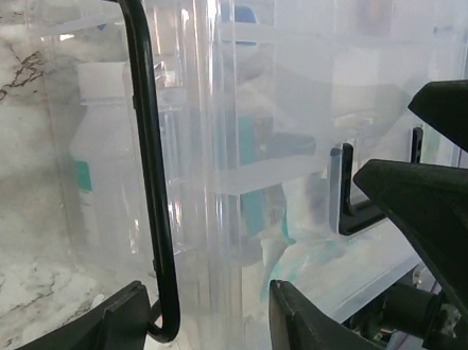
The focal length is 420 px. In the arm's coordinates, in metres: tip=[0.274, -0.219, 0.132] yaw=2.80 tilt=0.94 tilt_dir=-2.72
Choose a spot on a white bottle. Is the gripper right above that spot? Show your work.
White bottle: pixel (102, 169)
Where the gripper would land: (207, 289)
Offset right in the image ~ 0.019 m (measured in the arm's xy plane; from this camera angle, the point appears left of the landing spot)
Offset up in the image ~ 0.033 m
Image right, in the arm's axes = (cos(yaw), sin(yaw)) = (cos(2.80), sin(2.80)) = (-0.942, 0.335)
Image up, in the arm's axes = (-sin(yaw), cos(yaw)) = (-0.335, -0.942)
Move = offset right * image right + offset up * image up = 0.019 * (-0.942, 0.335) + 0.033 * (-0.335, -0.942) = (-0.029, -0.025) m
Goal = tip + move = (0.274, -0.219) + (-0.029, -0.025) = (0.245, -0.244) m
Length of the move = sqrt((-0.029)**2 + (-0.025)**2) = 0.038 m
Lined up (within 0.02 m)? 0.038 >= 0.02, so no
